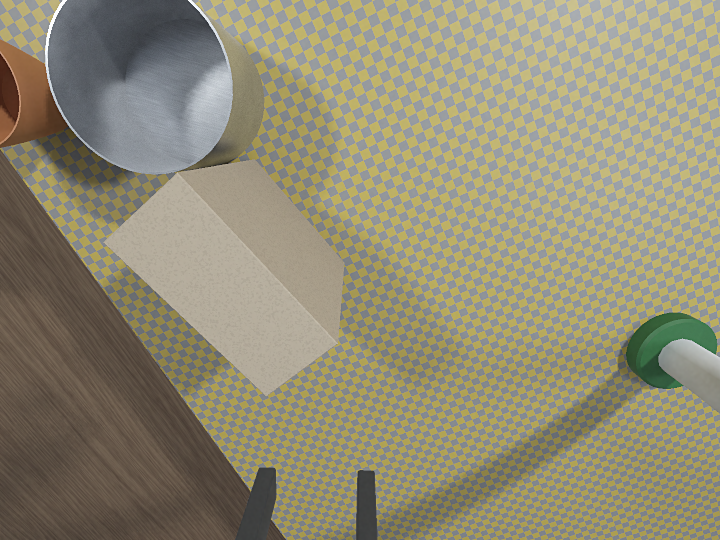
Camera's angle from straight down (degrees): 18°
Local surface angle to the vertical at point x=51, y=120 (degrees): 11°
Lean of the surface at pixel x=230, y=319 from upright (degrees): 90°
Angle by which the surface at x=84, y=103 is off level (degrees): 90°
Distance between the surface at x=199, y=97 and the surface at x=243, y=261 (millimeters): 216 millimetres
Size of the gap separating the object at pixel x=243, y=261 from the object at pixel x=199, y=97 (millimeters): 12 millimetres
